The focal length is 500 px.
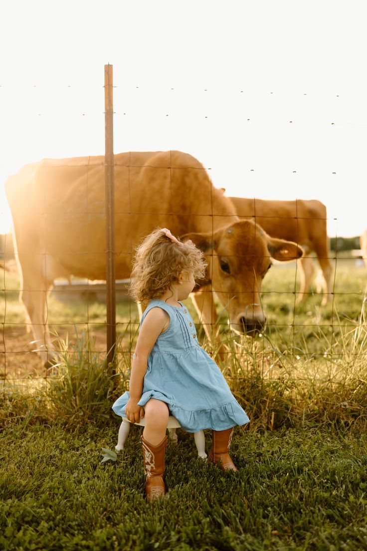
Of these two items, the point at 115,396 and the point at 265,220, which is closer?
the point at 115,396

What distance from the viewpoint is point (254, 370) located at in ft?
11.5

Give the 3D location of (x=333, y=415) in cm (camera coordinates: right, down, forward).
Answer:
(100, 93, 332)

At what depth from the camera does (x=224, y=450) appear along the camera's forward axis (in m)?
2.70

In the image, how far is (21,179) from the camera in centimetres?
634

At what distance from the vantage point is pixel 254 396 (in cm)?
337

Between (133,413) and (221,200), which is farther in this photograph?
(221,200)

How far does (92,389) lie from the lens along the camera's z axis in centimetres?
337

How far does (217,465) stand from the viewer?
8.68ft

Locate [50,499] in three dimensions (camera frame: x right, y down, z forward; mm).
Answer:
(-629, 1058, 2363)

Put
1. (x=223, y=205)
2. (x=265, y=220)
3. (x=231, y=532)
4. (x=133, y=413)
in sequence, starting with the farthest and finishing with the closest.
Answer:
(x=265, y=220) → (x=223, y=205) → (x=133, y=413) → (x=231, y=532)

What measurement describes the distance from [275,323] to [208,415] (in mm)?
4240

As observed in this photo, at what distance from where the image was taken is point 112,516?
2.21 metres

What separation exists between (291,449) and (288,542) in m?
0.88

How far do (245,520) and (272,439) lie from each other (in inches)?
36.6

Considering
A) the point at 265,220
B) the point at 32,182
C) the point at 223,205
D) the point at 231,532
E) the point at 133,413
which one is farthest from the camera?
the point at 265,220

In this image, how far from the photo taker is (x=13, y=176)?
6500mm

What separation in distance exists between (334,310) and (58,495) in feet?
17.9

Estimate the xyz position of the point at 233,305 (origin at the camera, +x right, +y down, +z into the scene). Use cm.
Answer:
(42, 26, 428)

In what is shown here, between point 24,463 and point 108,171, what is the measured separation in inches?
79.1

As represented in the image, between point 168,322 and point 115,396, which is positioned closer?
point 168,322

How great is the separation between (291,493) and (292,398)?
3.61ft

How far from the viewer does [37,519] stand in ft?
7.26
